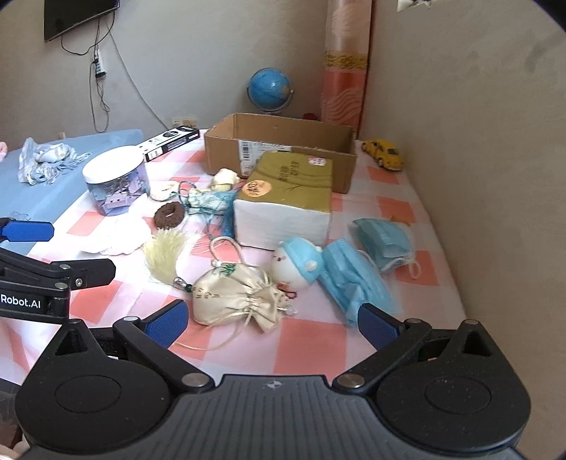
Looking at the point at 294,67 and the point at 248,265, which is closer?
the point at 248,265

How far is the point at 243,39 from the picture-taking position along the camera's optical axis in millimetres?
1024

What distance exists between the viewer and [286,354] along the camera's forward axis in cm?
19.6

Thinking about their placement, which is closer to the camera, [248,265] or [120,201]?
[248,265]

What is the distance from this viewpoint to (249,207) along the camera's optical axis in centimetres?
25.5

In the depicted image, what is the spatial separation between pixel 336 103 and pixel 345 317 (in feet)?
2.855

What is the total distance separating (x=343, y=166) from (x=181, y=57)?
131.2cm

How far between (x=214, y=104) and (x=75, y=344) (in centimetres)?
148.0

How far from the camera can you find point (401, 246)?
0.240 m

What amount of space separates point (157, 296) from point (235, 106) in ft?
4.321

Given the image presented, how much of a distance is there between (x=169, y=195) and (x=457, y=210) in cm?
39.4

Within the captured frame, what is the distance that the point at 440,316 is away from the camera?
0.722 ft

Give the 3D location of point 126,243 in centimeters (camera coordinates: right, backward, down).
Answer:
(-16.8, -26.5, 0.1)

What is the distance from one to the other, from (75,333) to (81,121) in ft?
6.692

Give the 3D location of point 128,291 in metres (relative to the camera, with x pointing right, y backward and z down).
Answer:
(-0.149, -0.235, 0.049)

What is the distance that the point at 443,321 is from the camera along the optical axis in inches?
8.46

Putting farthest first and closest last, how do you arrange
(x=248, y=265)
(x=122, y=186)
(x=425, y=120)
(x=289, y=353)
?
(x=425, y=120), (x=122, y=186), (x=248, y=265), (x=289, y=353)

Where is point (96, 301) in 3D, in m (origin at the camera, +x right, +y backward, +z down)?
(-0.184, -0.221, 0.060)

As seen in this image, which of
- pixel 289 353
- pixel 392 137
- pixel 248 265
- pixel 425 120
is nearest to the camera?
pixel 289 353

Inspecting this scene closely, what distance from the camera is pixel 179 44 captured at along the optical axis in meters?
1.045

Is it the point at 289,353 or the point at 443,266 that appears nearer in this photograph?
the point at 289,353

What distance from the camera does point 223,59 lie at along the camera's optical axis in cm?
110.9

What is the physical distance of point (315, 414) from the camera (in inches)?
1.78
